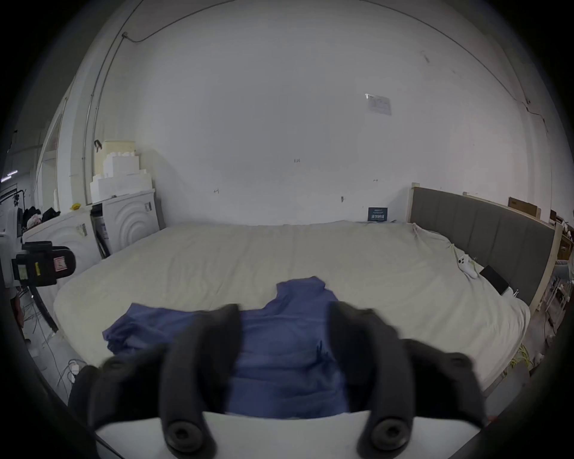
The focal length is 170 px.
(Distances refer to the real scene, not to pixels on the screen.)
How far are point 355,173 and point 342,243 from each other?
642 millimetres

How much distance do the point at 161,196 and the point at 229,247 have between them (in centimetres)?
110.0

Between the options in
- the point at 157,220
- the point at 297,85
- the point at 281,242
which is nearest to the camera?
the point at 281,242

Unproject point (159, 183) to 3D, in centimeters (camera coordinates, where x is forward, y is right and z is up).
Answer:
(127.0, -119.6, 43.8)

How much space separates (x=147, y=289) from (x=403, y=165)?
175.5 centimetres

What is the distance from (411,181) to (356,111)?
72.7 cm

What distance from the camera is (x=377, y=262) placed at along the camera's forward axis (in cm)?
63.6

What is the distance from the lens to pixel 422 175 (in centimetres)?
111.3

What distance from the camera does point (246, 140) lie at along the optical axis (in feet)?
3.75

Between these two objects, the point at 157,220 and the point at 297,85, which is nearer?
the point at 297,85

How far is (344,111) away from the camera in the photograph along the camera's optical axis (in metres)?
1.03

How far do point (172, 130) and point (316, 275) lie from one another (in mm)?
1610

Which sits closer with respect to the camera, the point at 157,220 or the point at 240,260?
the point at 240,260

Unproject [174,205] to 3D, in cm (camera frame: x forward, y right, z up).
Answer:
(132.8, -103.1, 22.7)

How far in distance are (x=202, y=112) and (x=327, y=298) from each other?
154.2cm

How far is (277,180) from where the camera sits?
1227 millimetres

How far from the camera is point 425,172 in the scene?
3.612 ft

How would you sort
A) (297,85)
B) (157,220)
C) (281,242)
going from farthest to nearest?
(157,220), (297,85), (281,242)

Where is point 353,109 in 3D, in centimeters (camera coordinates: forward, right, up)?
(102.1, 50.4, 91.9)

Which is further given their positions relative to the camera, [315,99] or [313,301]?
[315,99]

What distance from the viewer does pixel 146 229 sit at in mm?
1101

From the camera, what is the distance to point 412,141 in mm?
1040

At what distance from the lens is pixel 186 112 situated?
1.06m
